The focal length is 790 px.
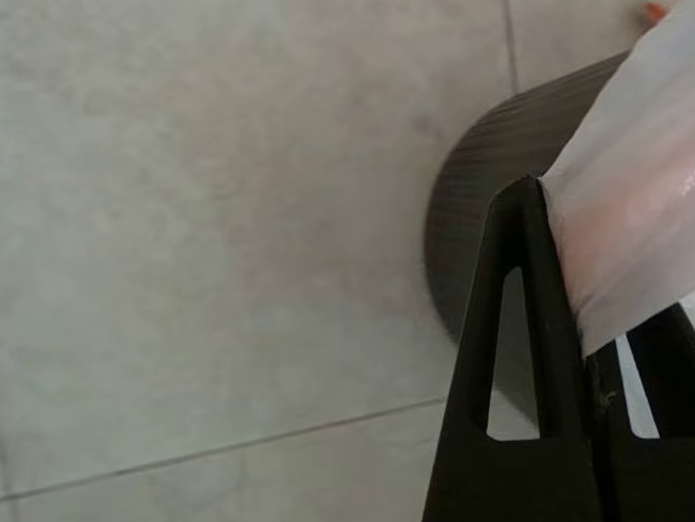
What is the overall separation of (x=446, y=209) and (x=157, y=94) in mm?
161

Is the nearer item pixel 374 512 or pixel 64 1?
pixel 64 1

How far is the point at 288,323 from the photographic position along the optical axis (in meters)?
0.453

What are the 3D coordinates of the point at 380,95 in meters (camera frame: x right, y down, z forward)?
(0.019, -0.093, 0.444)

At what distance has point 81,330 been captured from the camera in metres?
0.436

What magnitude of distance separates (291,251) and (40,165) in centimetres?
13.0

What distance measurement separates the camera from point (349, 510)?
1.553ft

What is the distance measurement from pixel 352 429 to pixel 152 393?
111mm

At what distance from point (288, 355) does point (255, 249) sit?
0.204 feet

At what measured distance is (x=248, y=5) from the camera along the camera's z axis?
0.426 m

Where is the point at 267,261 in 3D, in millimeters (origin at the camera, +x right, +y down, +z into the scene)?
(-42, 0, 446)

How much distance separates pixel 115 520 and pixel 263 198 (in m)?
0.189

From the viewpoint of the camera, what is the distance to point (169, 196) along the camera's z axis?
0.433 meters

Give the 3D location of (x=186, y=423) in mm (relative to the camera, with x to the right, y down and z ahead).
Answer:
(-85, 87, 450)

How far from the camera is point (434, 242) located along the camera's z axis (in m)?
0.447

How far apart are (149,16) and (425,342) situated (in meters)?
0.231

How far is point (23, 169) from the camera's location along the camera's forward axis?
0.421m

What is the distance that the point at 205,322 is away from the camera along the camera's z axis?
445 millimetres

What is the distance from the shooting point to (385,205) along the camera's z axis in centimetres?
45.3
